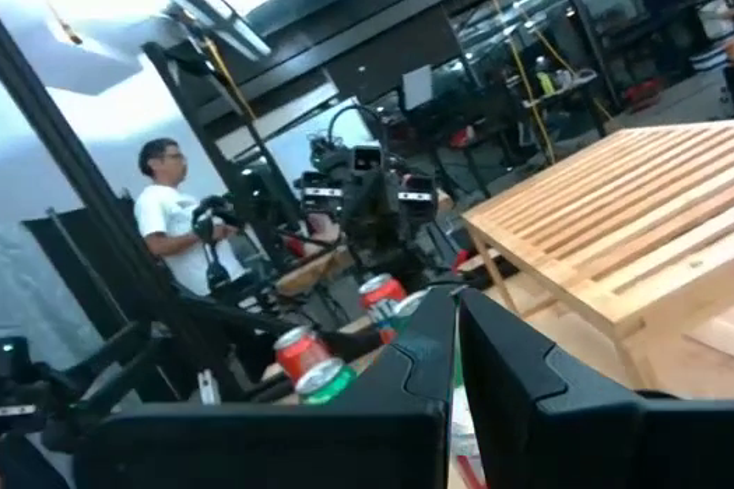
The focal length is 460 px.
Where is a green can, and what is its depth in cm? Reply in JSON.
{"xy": [329, 377], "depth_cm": 48.0}
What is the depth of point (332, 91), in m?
4.13
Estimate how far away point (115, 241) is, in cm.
76.4
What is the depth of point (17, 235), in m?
2.47
